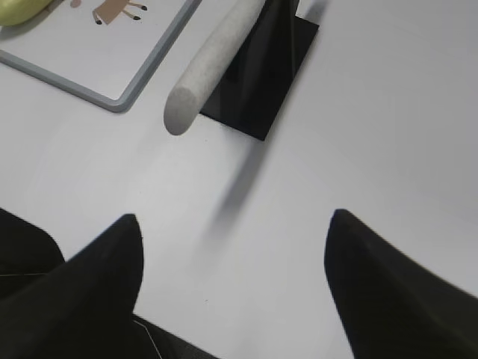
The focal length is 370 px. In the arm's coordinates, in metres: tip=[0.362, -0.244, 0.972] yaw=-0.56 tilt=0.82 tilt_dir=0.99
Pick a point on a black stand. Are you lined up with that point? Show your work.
Black stand: at (261, 75)
Spot straight below the gripper: (228, 288)
Error right in the picture ≈ 0.030 m
Error up in the picture ≈ 0.186 m
Picture right, in the arm's axes = (cos(yaw), sin(yaw)) = (cos(-0.56), sin(-0.56)) = (0.847, -0.531)
Picture up, in the arm's axes = (-sin(yaw), cos(yaw)) = (0.531, 0.847)
Move = error right * picture right + error up * picture up = 0.030 * (0.847, -0.531) + 0.186 * (0.531, 0.847) = (0.124, 0.142) m
Goal = tip + move = (0.362, -0.244) + (0.124, 0.142) = (0.486, -0.102) m
Distance to move = sqrt(0.124^2 + 0.142^2) = 0.189 m
Lined up (within 0.02 m)? 0.189 >= 0.02, so no
